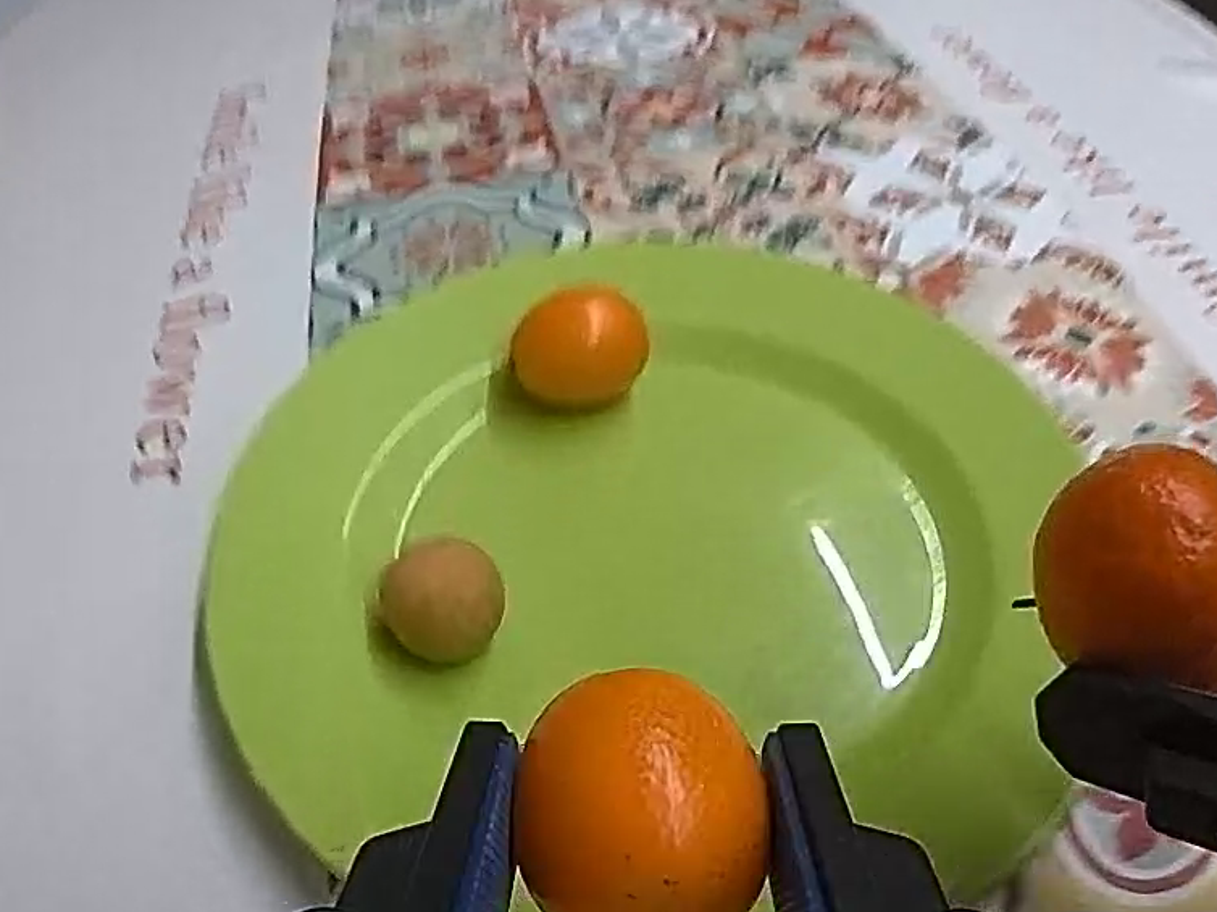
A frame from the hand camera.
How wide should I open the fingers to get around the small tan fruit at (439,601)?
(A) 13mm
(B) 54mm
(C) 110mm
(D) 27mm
(D) 27mm
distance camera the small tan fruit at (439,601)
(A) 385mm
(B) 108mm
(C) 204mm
(C) 204mm
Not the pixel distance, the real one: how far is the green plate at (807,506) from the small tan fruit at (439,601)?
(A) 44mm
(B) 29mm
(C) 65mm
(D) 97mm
(D) 97mm
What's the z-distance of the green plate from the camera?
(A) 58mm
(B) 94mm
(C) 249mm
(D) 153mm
(C) 249mm
